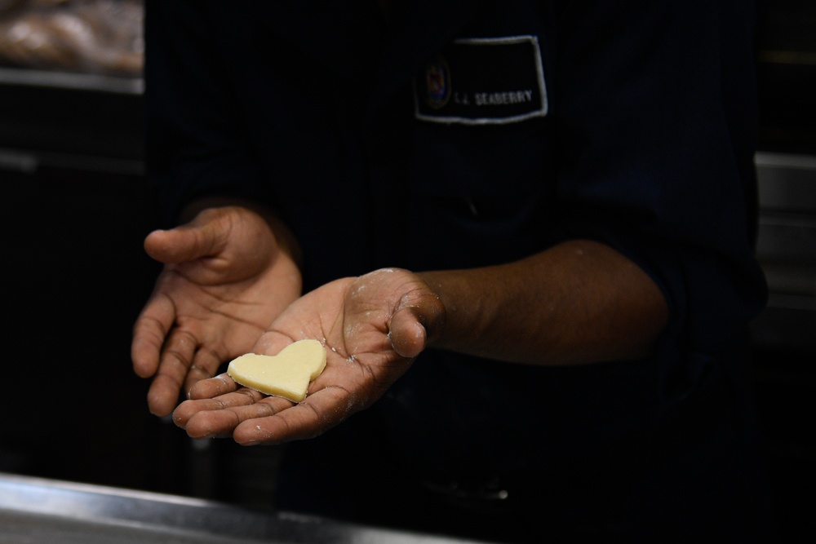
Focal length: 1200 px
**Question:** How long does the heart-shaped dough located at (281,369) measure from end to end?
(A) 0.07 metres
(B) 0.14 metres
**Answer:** A

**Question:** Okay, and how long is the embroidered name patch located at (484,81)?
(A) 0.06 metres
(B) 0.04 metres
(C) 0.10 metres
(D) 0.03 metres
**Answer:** C

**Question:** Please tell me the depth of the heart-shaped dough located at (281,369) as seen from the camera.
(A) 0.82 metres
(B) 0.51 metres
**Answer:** A

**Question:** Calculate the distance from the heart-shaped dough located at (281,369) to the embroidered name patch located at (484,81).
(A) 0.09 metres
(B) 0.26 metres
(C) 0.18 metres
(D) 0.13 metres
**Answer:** B

